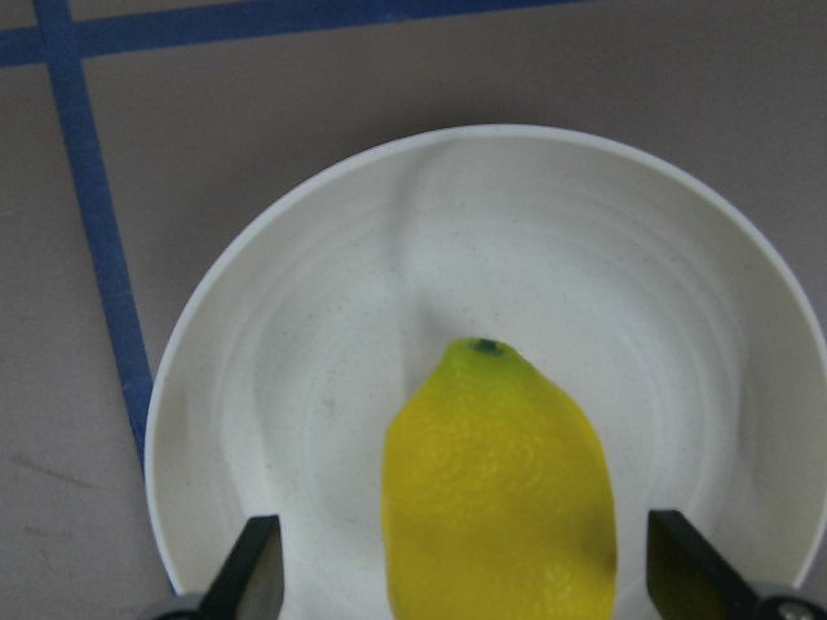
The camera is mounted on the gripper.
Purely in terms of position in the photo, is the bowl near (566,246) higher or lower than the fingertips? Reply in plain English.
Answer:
In the photo, the bowl near (566,246) appears higher than the fingertips.
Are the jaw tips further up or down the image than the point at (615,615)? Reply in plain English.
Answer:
The jaw tips are further up in the image.
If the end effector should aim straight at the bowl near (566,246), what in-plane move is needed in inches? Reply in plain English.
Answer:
That's 1.3 inches right and 3.0 inches up.
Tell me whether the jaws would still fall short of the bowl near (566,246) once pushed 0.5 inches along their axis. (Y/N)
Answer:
Y
